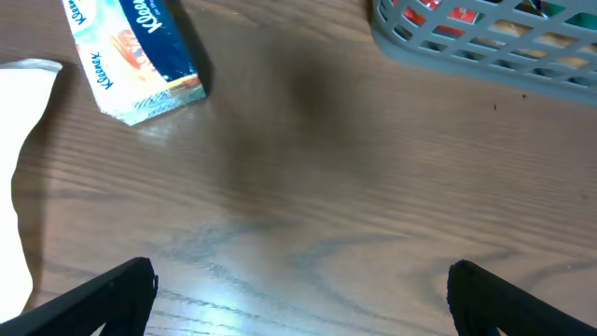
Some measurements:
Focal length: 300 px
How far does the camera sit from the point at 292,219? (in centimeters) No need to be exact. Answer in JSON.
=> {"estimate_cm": 27}
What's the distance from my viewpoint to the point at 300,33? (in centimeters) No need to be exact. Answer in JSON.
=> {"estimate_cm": 30}
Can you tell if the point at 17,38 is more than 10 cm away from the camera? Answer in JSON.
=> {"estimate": true}
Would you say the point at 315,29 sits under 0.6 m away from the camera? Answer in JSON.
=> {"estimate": true}
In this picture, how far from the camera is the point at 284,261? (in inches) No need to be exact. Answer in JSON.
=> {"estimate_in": 10}
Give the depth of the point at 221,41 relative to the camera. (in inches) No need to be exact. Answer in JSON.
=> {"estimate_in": 11}
